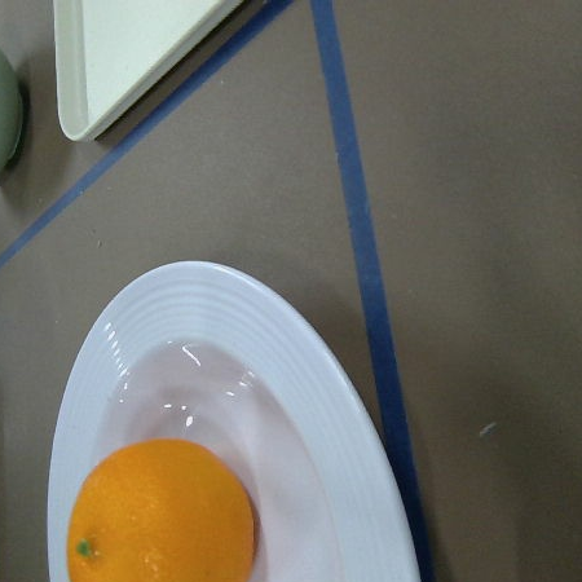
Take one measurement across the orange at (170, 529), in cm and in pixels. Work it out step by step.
Real size ≈ 6.9 cm
Edges: (69, 529), (256, 529)
Size in pixels = 256 − 69 = 187 px
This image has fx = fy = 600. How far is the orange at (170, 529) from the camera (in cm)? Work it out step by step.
Distance from the camera = focal length × real size / size in pixels = 600 × 6.9 / 187 = 22.1 cm
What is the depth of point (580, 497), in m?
0.152
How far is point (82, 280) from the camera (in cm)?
37.1
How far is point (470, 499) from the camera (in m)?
0.174
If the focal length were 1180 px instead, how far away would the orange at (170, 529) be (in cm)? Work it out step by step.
Distance from the camera = focal length × real size / size in pixels = 1180 × 6.9 / 187 = 43.5 cm
